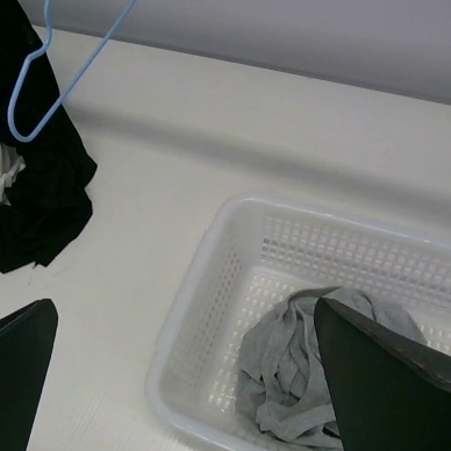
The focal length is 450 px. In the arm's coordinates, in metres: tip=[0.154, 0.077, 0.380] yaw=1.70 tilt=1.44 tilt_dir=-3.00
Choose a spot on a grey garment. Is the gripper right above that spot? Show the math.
Grey garment: pixel (283, 388)
Going straight down, the gripper lands at: (217, 448)
Error right in the picture ~ 0.065 m
Error up in the picture ~ 0.061 m
Picture right, in the arm's axes = (cos(yaw), sin(yaw)) = (cos(1.70), sin(1.70)) = (-0.129, 0.992)
Picture up, in the arm's axes = (-sin(yaw), cos(yaw)) = (-0.992, -0.129)
Move = error right * picture right + error up * picture up = 0.065 * (-0.129, 0.992) + 0.061 * (-0.992, -0.129) = (-0.069, 0.057) m
Goal = tip + move = (0.154, 0.077) + (-0.069, 0.057) = (0.085, 0.134) m
Distance to move = sqrt((-0.069)**2 + 0.057**2) = 0.089 m
Lined up (within 0.02 m)? 0.089 >= 0.02, so no
